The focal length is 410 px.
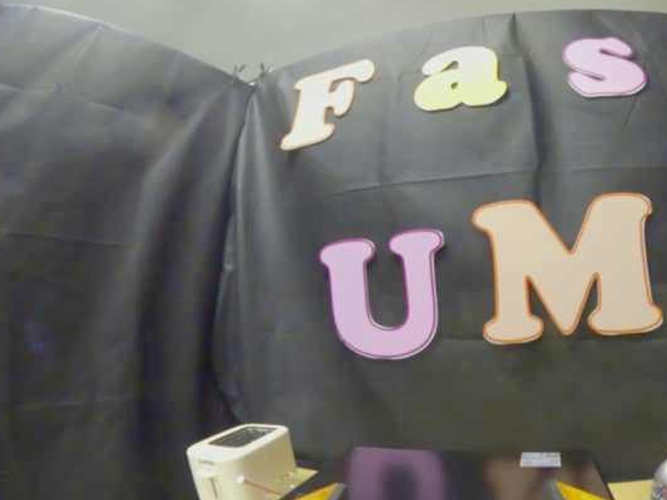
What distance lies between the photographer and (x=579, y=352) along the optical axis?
0.637m

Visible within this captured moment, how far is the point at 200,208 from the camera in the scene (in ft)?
3.619

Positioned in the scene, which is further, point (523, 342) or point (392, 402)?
point (392, 402)

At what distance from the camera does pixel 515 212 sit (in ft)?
2.514

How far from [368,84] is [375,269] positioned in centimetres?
64.1

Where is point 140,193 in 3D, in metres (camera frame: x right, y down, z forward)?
(-0.506, -0.185, 0.964)

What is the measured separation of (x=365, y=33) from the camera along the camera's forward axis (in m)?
1.249

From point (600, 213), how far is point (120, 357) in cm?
108.8

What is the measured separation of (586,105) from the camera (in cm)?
75.8

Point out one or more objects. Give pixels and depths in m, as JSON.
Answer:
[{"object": "white toaster", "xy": [242, 471], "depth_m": 0.548}]

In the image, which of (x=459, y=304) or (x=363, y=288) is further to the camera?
(x=363, y=288)

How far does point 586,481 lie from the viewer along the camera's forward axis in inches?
10.93

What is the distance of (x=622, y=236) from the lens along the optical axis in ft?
2.116

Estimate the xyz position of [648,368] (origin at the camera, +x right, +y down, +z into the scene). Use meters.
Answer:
(0.577, 0.235, 0.559)

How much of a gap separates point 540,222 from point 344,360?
547mm

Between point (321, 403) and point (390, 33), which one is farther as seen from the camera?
point (390, 33)

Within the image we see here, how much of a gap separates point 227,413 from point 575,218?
1.026 meters

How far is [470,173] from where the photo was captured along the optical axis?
2.789 ft
